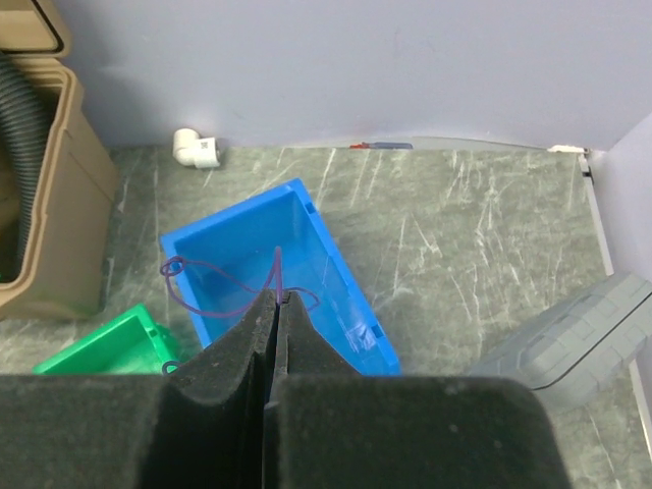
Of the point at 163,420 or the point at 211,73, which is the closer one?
the point at 163,420

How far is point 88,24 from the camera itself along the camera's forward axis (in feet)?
1.359

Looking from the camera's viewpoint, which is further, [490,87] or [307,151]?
[307,151]

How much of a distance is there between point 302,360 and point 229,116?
1.692ft

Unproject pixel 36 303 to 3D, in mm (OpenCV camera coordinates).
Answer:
(-271, 55, 392)

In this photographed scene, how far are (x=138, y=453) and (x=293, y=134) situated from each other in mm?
580

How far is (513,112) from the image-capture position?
545mm

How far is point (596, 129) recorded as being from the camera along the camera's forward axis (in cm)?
57.6

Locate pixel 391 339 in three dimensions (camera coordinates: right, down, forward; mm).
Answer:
(74, 108, 509)

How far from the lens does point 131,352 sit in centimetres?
48.3

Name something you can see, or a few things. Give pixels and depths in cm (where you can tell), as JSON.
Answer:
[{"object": "grey case", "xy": [580, 341], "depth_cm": 31.5}, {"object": "tan case", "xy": [60, 224], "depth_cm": 39.5}, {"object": "blue bin", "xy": [335, 306]}, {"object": "green bin", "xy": [111, 346], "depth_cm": 45.0}, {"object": "single purple wire", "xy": [222, 315]}, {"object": "white fitting", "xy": [196, 148], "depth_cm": 54.9}]

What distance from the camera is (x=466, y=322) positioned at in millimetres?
521

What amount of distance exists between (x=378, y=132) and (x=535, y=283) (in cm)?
26.8

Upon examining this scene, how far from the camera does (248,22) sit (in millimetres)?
417

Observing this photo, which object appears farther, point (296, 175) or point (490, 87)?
point (296, 175)

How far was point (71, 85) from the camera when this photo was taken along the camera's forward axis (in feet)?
1.341

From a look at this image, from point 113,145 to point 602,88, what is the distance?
0.599m

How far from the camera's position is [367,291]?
0.528 meters
